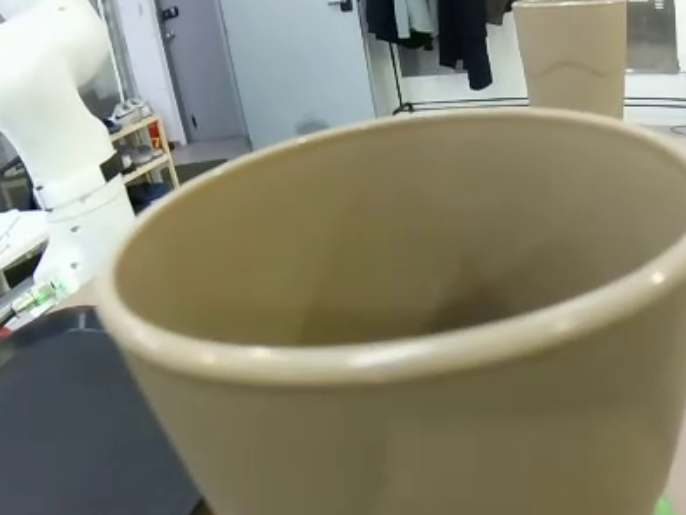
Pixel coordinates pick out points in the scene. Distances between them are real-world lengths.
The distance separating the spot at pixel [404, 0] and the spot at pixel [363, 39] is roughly 0.35 metres.
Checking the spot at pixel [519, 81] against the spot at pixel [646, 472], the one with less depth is the spot at pixel [646, 472].
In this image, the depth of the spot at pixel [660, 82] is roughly 3.42 metres.
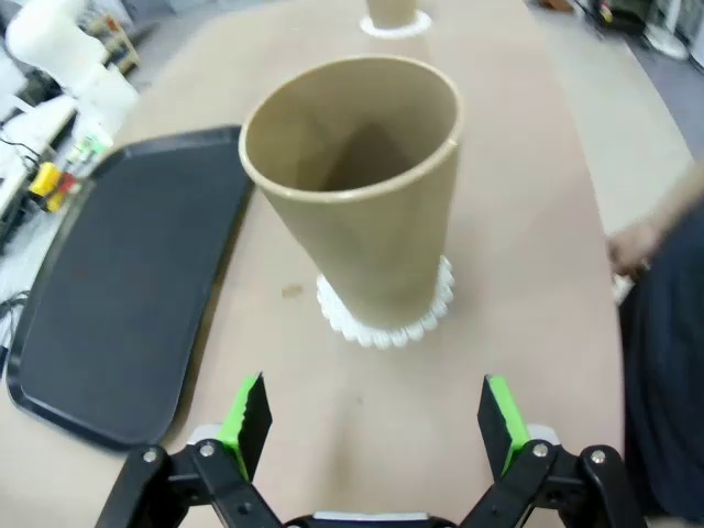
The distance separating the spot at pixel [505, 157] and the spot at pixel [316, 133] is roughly 0.20 metres.
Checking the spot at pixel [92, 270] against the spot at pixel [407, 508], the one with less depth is the spot at pixel [407, 508].
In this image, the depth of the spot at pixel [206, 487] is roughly 0.09 metres.
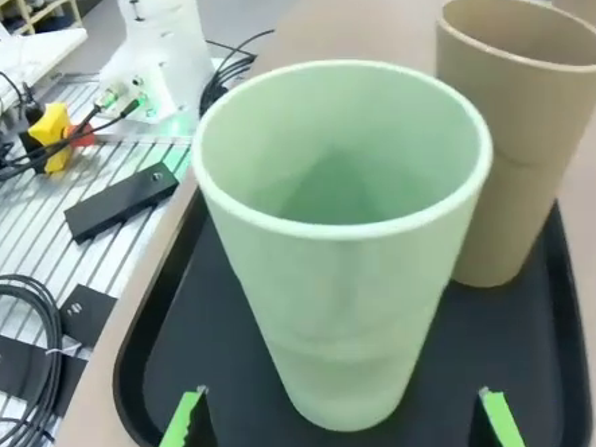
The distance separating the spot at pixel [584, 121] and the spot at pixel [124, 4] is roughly 0.62 metres.
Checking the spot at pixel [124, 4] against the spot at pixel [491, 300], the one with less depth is the spot at pixel [491, 300].
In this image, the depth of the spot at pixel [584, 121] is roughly 0.19 metres.
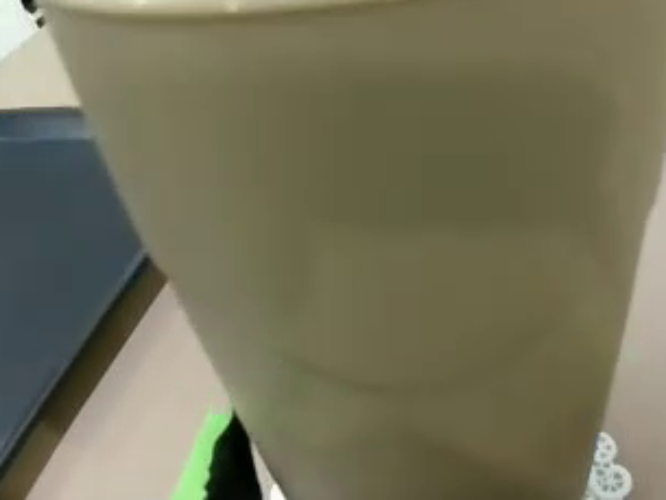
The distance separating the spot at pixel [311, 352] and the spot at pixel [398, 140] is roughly 0.03 metres.
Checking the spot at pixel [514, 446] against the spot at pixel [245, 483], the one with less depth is the spot at pixel [514, 446].
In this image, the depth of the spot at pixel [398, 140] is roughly 0.06 metres.
